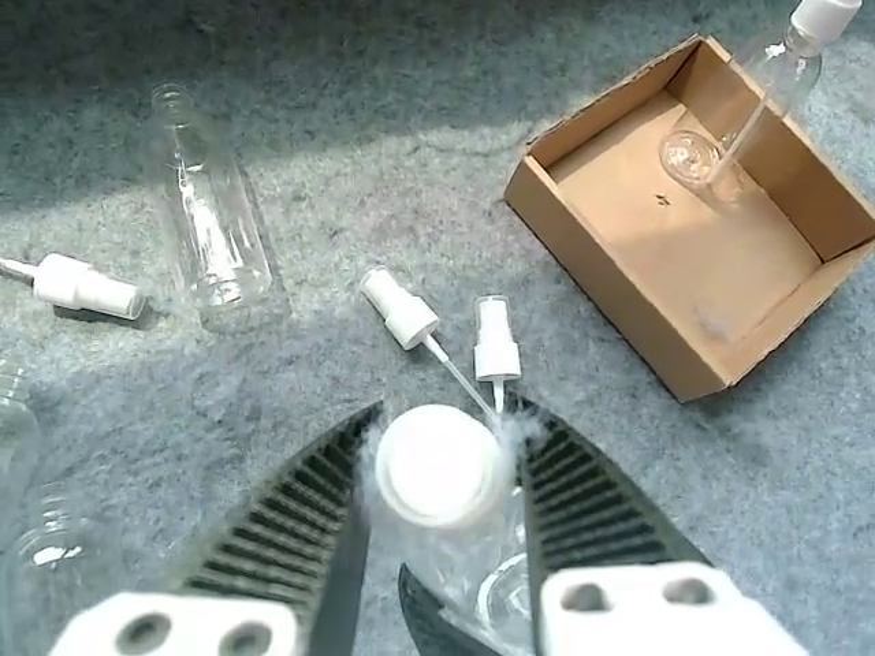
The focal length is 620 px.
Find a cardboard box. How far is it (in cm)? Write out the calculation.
Pixel: (706, 283)
Edge pixels: (596, 98), (795, 327)
Size in pixels = √((795 - 596)² + (327 - 98)²) = 303 px
Actual size ≈ 15.9 cm
Distance from the camera = focal length · actual size / size in pixels = 620 · 15.9 / 303 = 32.5 cm
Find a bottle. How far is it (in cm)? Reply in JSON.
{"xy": [782, 62], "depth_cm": 30.2}
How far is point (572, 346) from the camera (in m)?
0.332
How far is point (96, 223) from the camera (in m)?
0.306
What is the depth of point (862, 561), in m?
0.324
